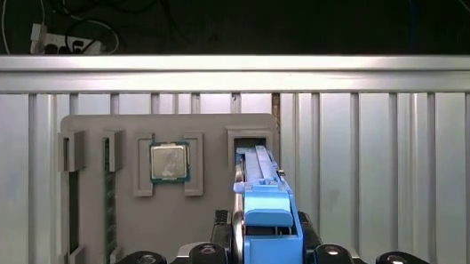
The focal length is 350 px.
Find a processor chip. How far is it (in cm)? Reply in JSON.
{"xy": [169, 156], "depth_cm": 32.5}
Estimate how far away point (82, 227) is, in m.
0.330
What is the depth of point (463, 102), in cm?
35.7
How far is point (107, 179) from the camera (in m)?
0.319
